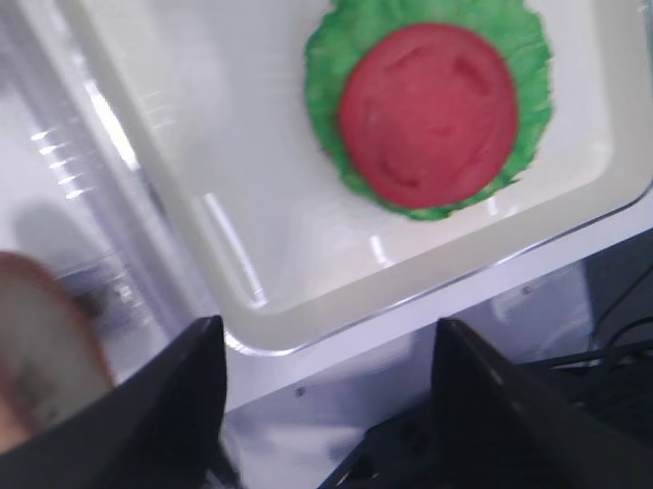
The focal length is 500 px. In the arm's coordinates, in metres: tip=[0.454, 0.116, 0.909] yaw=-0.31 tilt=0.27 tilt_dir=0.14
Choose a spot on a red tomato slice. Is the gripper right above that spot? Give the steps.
Red tomato slice: at (430, 111)
Going straight down, the gripper lands at: (263, 213)
Error right in the image ≈ 0.070 m
Error up in the image ≈ 0.049 m
Image right, in the arm's axes = (cos(yaw), sin(yaw)) = (cos(-0.31), sin(-0.31)) = (0.952, -0.305)
Image up, in the arm's axes = (-sin(yaw), cos(yaw)) = (0.305, 0.952)
Move = error right * image right + error up * image up = 0.070 * (0.952, -0.305) + 0.049 * (0.305, 0.952) = (0.082, 0.025) m
Target = tip + move = (0.454, 0.116) + (0.082, 0.025) = (0.536, 0.141) m
Distance to move = sqrt(0.082^2 + 0.025^2) = 0.086 m
Lined up (within 0.02 m)? 0.086 >= 0.02, so no
